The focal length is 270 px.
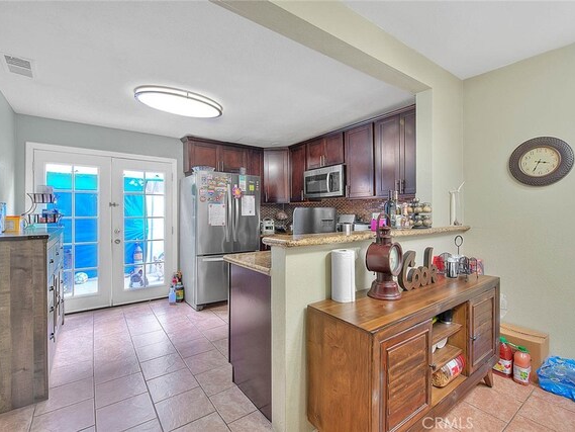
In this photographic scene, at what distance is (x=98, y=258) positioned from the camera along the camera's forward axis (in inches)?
142

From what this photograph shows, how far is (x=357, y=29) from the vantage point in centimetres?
166

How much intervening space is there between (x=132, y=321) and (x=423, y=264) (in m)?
3.20

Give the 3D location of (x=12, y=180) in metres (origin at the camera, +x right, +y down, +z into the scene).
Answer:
(-3.06, -0.39, 3.02)

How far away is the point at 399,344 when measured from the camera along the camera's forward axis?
1239mm

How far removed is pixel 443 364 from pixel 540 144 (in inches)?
72.1

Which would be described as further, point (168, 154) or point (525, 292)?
point (168, 154)

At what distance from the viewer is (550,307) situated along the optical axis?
2.09m

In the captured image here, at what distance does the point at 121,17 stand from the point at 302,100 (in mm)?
1641

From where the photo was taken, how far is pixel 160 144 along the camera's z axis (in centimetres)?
401

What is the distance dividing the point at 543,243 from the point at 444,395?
1.47 m

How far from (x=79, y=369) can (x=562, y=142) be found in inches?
163

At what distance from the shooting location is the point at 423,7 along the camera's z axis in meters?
1.60

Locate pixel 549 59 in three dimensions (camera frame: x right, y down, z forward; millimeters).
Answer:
(1987, -1188, 2055)

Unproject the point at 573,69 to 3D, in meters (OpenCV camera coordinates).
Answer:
(2.07, -1.06, 1.96)

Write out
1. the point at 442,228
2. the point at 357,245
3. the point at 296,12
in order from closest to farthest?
the point at 296,12, the point at 357,245, the point at 442,228

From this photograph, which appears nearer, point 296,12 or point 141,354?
point 296,12

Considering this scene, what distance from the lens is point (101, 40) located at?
182cm

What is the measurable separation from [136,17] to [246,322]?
79.3 inches

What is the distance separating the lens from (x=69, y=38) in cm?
179

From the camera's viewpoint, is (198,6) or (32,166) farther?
(32,166)

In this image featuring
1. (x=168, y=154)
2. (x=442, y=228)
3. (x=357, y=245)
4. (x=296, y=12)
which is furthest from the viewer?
(x=168, y=154)

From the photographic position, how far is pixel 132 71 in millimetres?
2184
